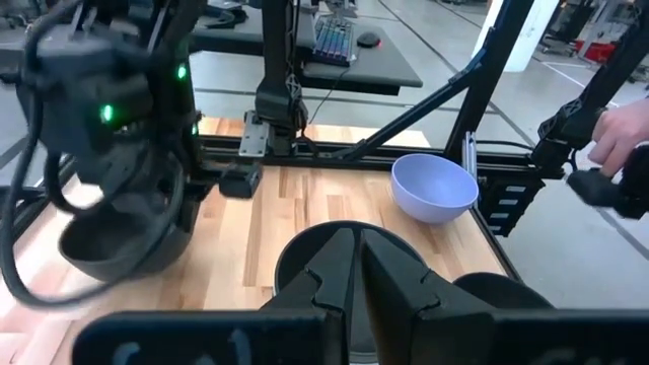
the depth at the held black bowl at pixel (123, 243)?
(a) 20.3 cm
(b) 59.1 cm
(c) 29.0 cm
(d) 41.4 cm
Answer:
d
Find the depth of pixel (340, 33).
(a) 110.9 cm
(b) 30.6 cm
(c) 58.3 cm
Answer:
a
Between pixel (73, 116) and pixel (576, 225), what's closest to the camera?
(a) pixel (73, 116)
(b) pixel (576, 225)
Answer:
a
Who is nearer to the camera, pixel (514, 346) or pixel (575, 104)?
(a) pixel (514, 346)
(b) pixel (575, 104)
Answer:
a
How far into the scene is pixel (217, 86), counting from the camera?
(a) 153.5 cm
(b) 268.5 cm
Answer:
b
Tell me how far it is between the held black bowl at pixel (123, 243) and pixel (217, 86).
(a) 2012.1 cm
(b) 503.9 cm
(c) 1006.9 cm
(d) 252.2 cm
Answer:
d
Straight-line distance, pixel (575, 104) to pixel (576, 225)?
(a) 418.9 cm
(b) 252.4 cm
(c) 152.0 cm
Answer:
c
